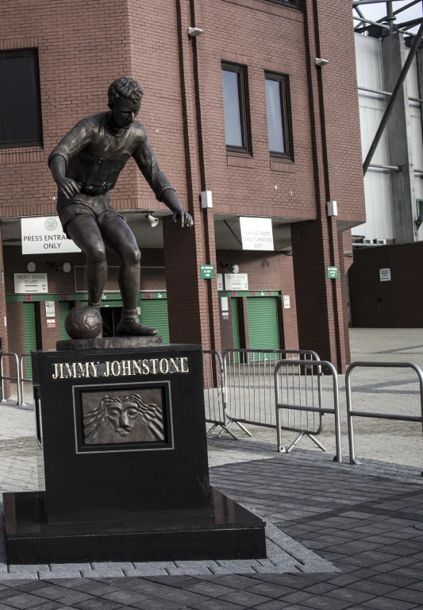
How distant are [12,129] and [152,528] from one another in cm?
1403

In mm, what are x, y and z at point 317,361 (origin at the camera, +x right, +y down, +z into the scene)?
(1150, 614, 8977)

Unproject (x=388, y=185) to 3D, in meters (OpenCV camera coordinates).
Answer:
(8.14, -5.49, 38.16)

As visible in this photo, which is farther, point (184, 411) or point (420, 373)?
point (420, 373)

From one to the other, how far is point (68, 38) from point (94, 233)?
40.7ft

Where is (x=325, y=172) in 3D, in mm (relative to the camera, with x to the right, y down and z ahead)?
(2905, -3359, 21094)

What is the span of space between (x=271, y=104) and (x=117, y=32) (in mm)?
4713

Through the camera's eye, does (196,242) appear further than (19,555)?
Yes

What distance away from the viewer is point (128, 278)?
6.29 meters

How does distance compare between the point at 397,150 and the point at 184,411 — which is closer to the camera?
the point at 184,411

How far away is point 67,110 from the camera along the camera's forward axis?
56.6ft

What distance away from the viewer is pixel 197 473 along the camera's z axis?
17.9ft

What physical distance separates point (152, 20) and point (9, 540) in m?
14.9

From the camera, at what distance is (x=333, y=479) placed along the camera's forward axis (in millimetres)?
7613

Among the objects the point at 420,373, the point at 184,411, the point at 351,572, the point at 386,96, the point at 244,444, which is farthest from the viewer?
the point at 386,96

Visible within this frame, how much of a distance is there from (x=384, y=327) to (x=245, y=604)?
3475 centimetres

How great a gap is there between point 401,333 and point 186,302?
18108 mm

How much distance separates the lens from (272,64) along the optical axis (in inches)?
793

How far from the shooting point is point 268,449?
9938 mm

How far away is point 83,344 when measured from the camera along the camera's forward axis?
568cm

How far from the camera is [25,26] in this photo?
17281mm

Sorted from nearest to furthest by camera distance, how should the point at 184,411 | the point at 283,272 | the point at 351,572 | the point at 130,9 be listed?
the point at 351,572
the point at 184,411
the point at 130,9
the point at 283,272

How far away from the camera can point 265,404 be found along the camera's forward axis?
10953 millimetres
